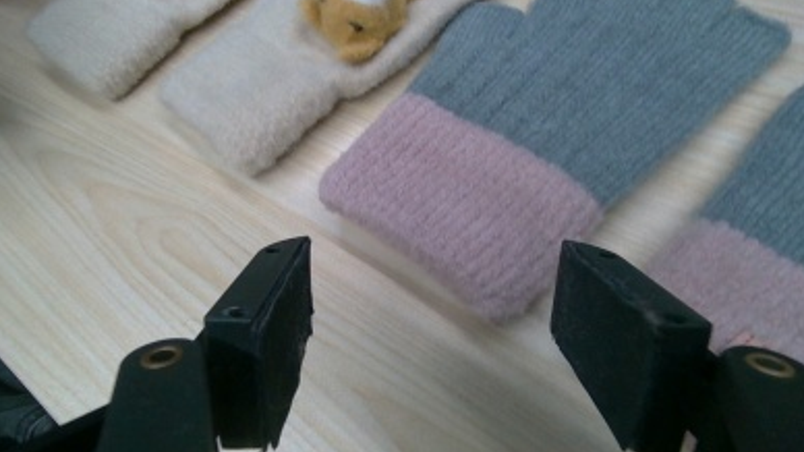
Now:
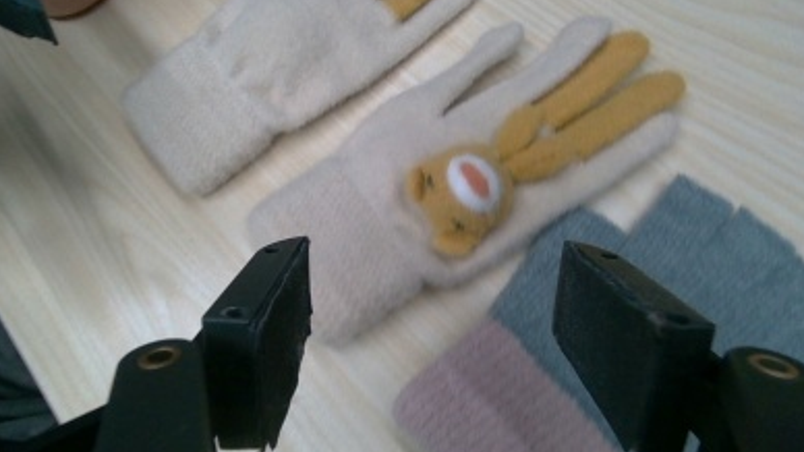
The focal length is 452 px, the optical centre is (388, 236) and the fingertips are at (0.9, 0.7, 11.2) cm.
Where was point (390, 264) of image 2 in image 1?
[299, 79]
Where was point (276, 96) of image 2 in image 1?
out of view
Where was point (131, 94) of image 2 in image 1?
[33, 23]
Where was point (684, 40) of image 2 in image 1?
out of view
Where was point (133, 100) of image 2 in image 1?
[35, 26]
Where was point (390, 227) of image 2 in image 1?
[296, 58]
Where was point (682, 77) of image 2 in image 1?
out of view
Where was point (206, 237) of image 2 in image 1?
[123, 131]
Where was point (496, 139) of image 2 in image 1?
out of view
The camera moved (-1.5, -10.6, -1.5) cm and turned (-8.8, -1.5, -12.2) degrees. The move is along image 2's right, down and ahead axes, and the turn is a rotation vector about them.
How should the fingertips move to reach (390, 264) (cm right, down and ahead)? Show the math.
Same point in image 1: (299, 79)
Lens distortion: small
With the camera's turn undone = (299, 79) rotated by (8.8, 1.5, 12.2) degrees = (350, -18)
Disparity in y = -18 - 264 = -282 px
Pixels from centre = -18 - 236 = -254 px
Depth = (focal length · move down - pixels from centre · move ahead) / disparity = (452 · (-10.6) - (-254) · (-1.5)) / (-282) = (-4791.2 - 381) / (-282) = -5172.2 / (-282) = 18.3 cm
Right of the camera = (x - centre x) · depth / focal length = (390 - 388) · 18.3 / 452 = 0.1 cm
Down from the camera = (y - centre y) · depth / focal length = (264 - 236) · 18.3 / 452 = 1.1 cm
Offset = (right, down, depth) - fingertips = (0.1, 1.1, 18.3) - (0.9, 0.7, 11.2) = (-0.8, 0.4, 7.1) cm
Would the fingertips close on that exact spot? no
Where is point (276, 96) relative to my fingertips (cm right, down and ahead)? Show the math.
Same point in image 1: out of view, so can't triangulate
Estimated depth ≈ 22.0 cm
Right of the camera = (x - centre x) · depth / focal length = (276 - 388) · 22.0 / 452 = -5.5 cm
Down from the camera = (y - centre y) · depth / focal length = (96 - 236) · 22.0 / 452 = -6.8 cm
Offset = (right, down, depth) - fingertips = (-5.5, -6.8, 22.0) - (0.9, 0.7, 11.2) = (-6.4, -7.5, 10.8) cm
Would the fingertips close on that exact spot? no
